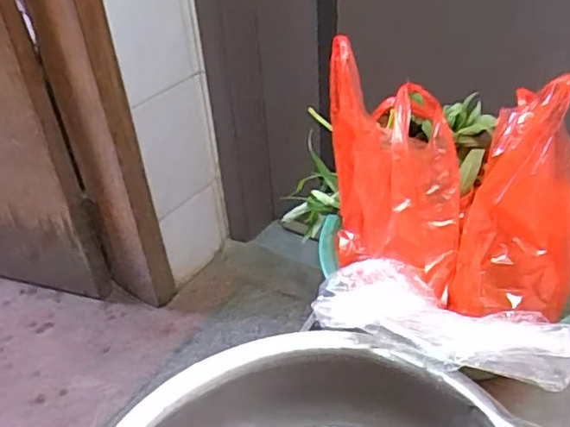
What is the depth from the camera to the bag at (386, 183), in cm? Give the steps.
Edge pixels: (337, 36), (444, 299)
Real size parallel to the image plane ≈ 32.7 cm
Apparent size = √((444 - 337)² + (299 - 36)²) = 284 px
Focal length ≈ 590 px
Depth = focal length · real size / apparent size = 590 · 32.7 / 284 = 67.9 cm
